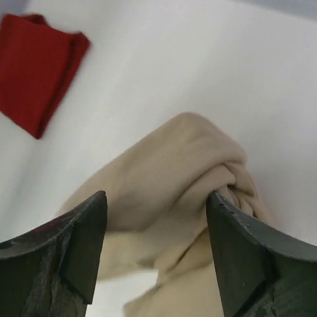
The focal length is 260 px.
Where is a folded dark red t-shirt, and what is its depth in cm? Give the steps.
Location: (28, 66)
Opposite edges: (4, 114), (48, 26)
Size in pixels = √((48 - 4)² + (114 - 26)²) = 98 px
True size ≈ 21.9 cm
Distance = focal length · true size / size in pixels = 260 · 21.9 / 98 = 58.1 cm
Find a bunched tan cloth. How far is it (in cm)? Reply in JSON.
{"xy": [170, 179], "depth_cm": 15.5}
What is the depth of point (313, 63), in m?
0.369
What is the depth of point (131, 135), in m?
0.473
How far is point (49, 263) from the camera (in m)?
0.070
